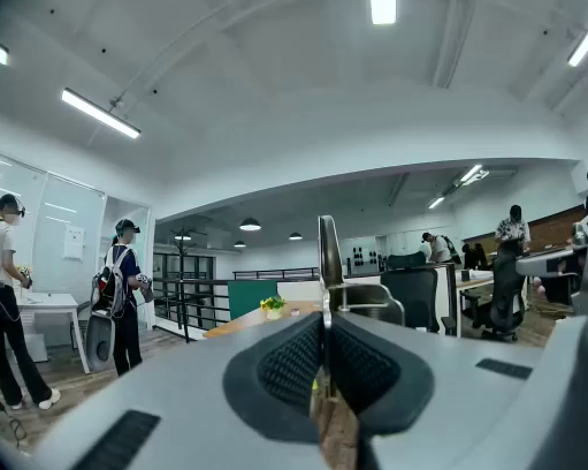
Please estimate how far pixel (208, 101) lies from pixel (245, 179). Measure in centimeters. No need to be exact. ~156 cm
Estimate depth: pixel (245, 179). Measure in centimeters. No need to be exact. The camera is 240 cm from pixel (245, 179).
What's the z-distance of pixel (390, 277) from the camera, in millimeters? 1457 mm or so.
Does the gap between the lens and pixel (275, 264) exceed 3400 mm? Yep.
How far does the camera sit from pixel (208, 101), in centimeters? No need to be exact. It's 231 cm away.
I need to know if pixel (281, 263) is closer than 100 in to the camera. Nope.
